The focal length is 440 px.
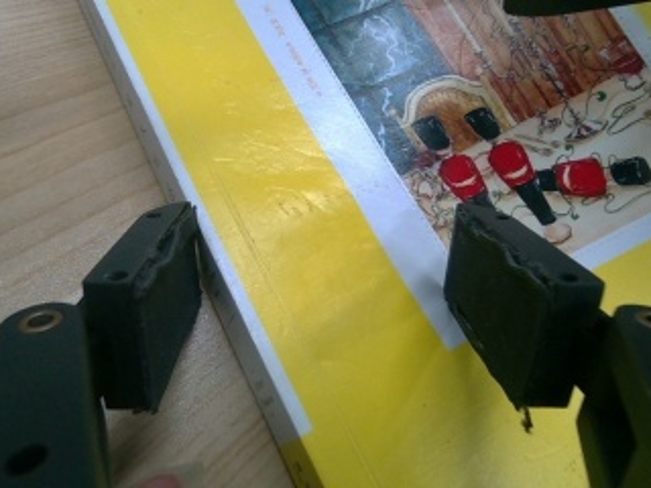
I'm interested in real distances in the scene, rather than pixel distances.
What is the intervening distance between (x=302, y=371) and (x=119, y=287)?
4.2 centimetres

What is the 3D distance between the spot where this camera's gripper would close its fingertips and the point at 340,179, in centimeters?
2.0

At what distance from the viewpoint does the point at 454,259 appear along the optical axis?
0.10m

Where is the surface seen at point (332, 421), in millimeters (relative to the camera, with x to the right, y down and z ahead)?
(1, 35, 87)

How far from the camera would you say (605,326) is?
0.07 metres

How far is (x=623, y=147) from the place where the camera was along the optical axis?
0.15 metres

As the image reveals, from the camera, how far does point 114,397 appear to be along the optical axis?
0.07 meters

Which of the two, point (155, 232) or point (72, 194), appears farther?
point (72, 194)

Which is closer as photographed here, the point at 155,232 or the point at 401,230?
the point at 155,232

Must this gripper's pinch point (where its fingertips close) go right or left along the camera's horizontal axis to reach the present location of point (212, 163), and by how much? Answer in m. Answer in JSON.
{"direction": "left", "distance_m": 0.030}

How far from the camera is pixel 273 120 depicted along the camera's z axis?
0.12m

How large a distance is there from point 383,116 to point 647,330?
0.09 metres

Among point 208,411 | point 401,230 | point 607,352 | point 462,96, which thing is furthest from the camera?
point 462,96

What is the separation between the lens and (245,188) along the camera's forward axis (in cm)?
10.7

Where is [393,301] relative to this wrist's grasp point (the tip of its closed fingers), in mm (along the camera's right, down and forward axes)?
(14, 12, -7)

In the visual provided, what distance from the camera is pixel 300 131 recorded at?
122 millimetres

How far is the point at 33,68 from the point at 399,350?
128mm

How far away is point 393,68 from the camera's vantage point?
5.60 inches

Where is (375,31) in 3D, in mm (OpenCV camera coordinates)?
(16, -70, 147)

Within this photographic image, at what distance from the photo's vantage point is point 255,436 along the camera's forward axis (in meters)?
0.10

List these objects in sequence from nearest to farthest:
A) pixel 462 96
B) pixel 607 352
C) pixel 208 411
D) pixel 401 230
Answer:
pixel 607 352 → pixel 208 411 → pixel 401 230 → pixel 462 96

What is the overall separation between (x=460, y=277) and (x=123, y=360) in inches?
2.64

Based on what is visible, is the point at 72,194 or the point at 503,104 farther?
the point at 503,104

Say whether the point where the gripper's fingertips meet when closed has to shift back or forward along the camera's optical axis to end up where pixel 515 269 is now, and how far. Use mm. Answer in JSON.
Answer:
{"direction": "back", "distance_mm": 36}

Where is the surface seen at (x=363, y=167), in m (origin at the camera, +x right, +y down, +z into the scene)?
(0.010, -0.021, 0.122)

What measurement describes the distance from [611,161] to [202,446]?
145 millimetres
